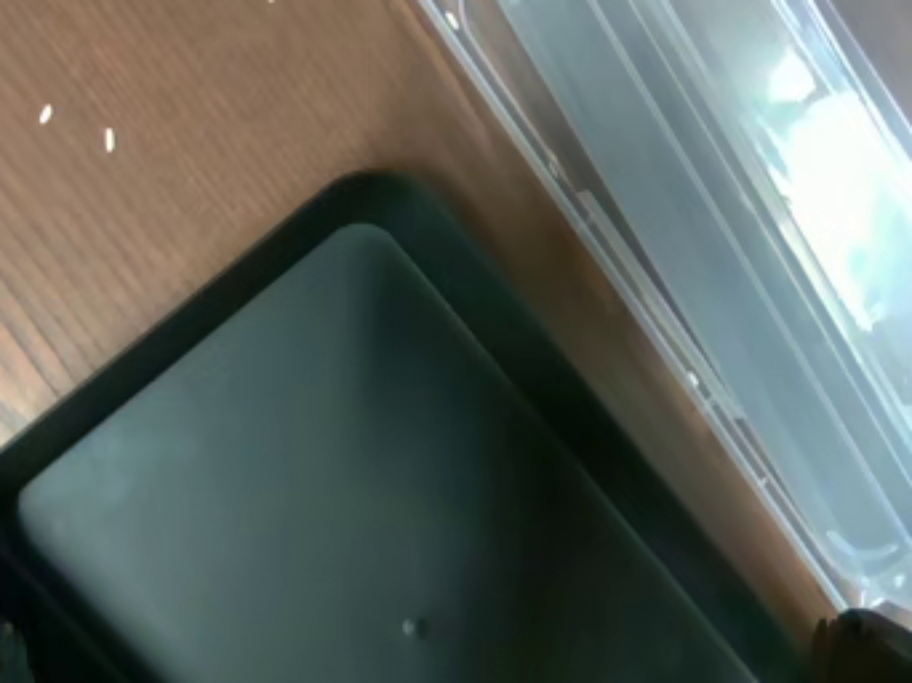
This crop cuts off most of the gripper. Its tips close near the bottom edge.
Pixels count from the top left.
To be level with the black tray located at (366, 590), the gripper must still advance 16.4 cm.
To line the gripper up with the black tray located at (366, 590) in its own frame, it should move 1.7 cm to the left and 13.5 cm down.
